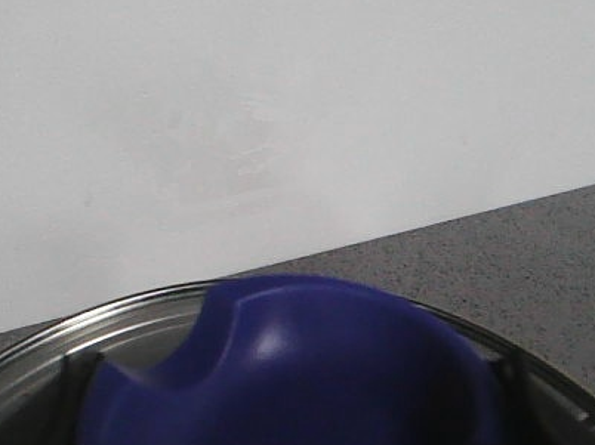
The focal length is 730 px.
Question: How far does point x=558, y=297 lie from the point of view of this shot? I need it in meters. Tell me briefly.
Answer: Point x=558, y=297 lies at roughly 0.427 m from the camera.

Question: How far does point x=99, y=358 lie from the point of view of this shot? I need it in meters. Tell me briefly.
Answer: Point x=99, y=358 lies at roughly 0.108 m from the camera.

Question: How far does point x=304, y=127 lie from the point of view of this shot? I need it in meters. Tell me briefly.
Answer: Point x=304, y=127 lies at roughly 0.402 m from the camera.

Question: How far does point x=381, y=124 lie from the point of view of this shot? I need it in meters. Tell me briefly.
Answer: Point x=381, y=124 lies at roughly 0.425 m from the camera.

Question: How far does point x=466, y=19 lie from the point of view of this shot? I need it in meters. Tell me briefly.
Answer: Point x=466, y=19 lies at roughly 0.410 m from the camera.

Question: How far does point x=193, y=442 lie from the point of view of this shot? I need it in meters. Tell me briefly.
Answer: Point x=193, y=442 lies at roughly 0.105 m from the camera.

